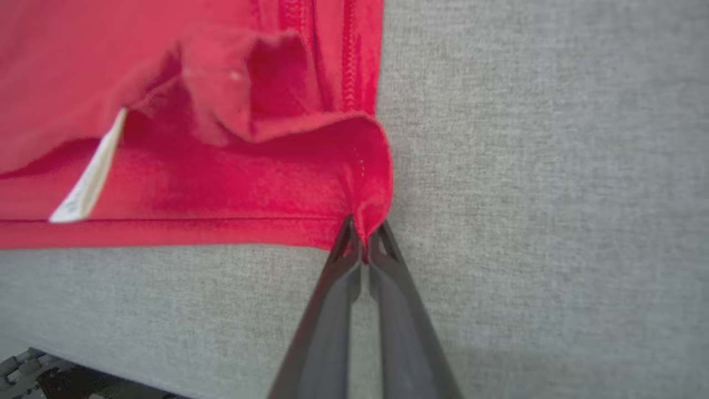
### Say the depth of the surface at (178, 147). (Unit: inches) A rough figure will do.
4

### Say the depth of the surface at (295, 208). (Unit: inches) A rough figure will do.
4

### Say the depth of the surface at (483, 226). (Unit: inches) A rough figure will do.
4

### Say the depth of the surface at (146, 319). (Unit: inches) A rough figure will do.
4

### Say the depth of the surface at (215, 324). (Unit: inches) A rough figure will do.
4

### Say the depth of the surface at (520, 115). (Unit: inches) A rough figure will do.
4

